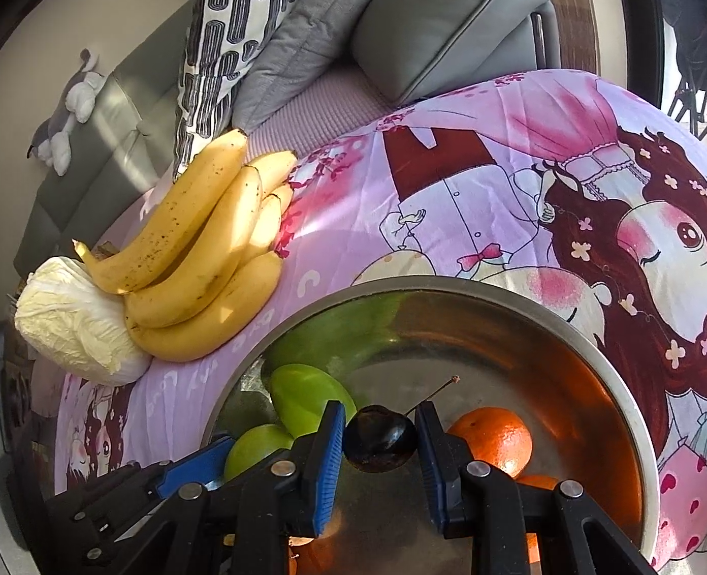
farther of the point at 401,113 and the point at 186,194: the point at 401,113
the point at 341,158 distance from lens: 11.7in
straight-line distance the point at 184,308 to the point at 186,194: 3.3in
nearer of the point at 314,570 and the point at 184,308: the point at 314,570
